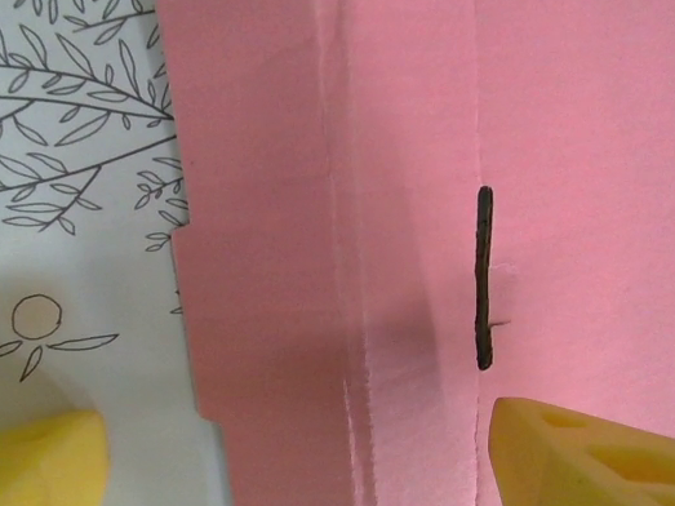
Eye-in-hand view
If y grows downward from the top of the photo, does the dark slit have a bigger y than the pink card at (385, 190)?
Yes
If the photo were flipped horizontally, which side would the dark slit be on, right or left?
Left
